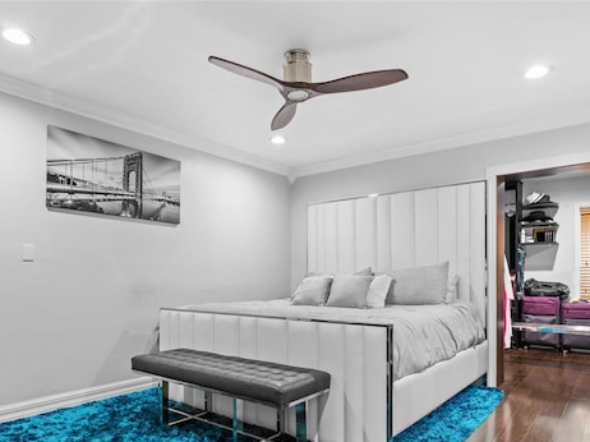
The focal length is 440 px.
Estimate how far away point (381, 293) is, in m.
3.916
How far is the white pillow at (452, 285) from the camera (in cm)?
416.8
